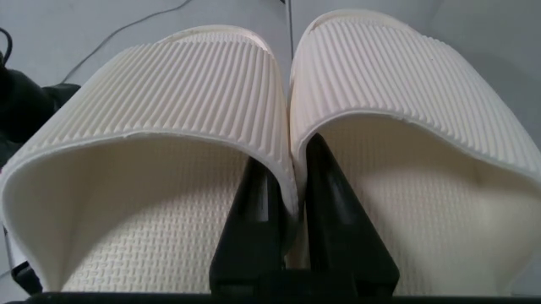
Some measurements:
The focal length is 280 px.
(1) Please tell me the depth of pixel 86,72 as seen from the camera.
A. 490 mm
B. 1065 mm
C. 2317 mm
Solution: B
